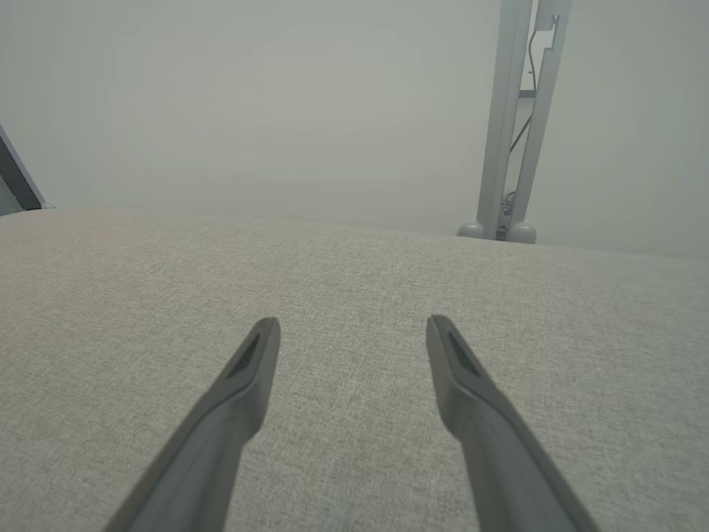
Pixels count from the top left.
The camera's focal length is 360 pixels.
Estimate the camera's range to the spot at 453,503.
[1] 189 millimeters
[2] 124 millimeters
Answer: [2] 124 millimeters
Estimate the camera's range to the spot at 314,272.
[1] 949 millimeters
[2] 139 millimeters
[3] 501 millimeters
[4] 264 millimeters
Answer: [4] 264 millimeters
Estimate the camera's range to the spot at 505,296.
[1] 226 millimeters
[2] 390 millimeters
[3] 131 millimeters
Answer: [1] 226 millimeters
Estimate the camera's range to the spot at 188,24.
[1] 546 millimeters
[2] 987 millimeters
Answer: [1] 546 millimeters
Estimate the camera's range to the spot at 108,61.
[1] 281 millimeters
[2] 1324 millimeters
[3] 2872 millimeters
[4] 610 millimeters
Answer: [4] 610 millimeters
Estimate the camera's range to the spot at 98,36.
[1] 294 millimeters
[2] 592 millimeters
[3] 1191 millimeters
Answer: [2] 592 millimeters
